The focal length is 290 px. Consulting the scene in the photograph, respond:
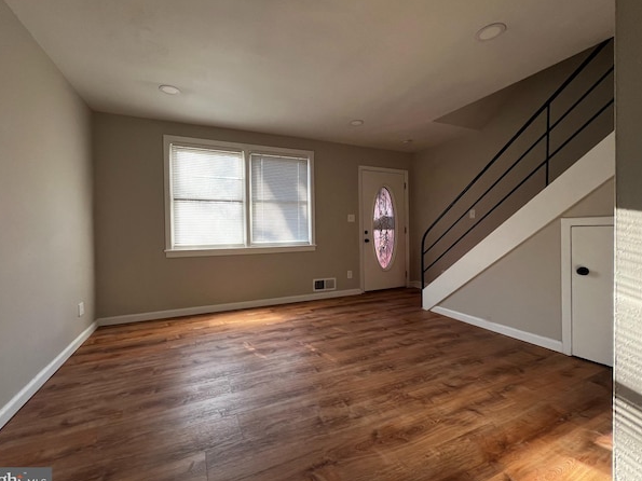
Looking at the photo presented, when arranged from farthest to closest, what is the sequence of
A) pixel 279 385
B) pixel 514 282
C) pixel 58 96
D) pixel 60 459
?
pixel 514 282, pixel 58 96, pixel 279 385, pixel 60 459

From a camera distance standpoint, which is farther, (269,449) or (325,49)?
(325,49)

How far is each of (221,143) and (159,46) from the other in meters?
1.72

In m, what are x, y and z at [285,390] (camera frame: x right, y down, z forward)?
(-0.24, 1.01, 1.94)

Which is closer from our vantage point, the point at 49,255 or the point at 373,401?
the point at 373,401

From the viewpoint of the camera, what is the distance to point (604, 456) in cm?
139

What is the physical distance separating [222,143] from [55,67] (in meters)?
1.77

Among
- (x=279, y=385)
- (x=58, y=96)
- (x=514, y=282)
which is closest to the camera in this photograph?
(x=279, y=385)

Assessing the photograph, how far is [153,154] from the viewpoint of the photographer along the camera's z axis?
350cm

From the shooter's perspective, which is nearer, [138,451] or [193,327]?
[138,451]

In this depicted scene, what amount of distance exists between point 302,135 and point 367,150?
129cm

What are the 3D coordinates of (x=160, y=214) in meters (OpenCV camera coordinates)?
(-2.05, -0.34, 3.56)

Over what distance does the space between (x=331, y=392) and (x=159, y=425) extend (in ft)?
3.39

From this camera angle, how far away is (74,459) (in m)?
1.34

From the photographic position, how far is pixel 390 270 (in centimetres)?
525

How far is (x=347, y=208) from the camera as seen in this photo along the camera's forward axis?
480 centimetres

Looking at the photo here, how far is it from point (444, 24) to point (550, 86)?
2.57 metres

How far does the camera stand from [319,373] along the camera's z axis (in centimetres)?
217

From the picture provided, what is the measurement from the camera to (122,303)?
11.2 ft

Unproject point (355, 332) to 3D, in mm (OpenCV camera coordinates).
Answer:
(360, 974, 3056)

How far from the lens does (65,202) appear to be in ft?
8.05

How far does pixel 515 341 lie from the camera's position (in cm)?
283

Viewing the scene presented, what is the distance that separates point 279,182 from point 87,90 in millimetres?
2360
